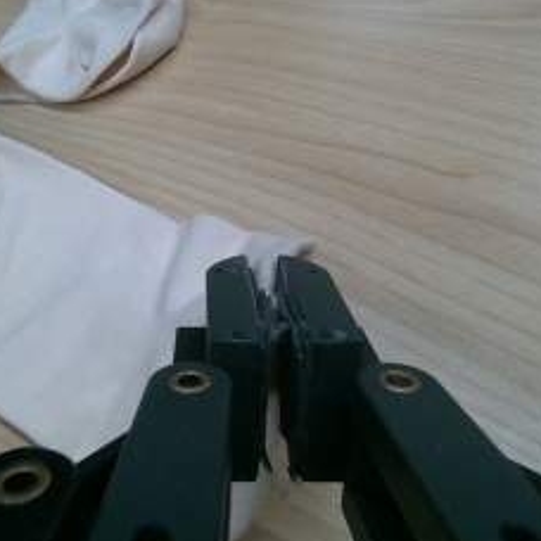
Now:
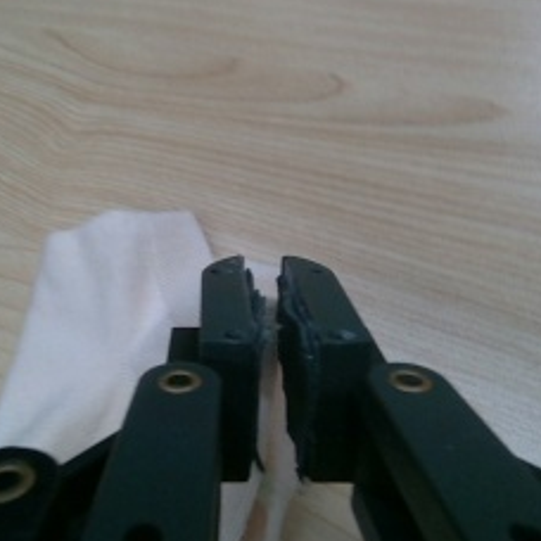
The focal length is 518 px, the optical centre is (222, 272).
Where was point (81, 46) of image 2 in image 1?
out of view
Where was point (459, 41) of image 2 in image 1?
out of view
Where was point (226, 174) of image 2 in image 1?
[335, 47]
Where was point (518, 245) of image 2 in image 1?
out of view
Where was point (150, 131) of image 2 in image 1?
[272, 20]
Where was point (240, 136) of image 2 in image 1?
[348, 24]
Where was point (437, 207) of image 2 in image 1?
[509, 68]
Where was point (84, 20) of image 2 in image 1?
out of view
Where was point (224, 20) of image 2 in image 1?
out of view
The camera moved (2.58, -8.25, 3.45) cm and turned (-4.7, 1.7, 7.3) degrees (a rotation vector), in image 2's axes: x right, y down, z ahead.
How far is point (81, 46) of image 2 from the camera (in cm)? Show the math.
Same point in image 1: out of view, so can't triangulate
Depth by eye ≈ 22.0 cm
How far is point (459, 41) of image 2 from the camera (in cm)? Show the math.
Same point in image 1: out of view, so can't triangulate
Depth by eye ≈ 17.1 cm
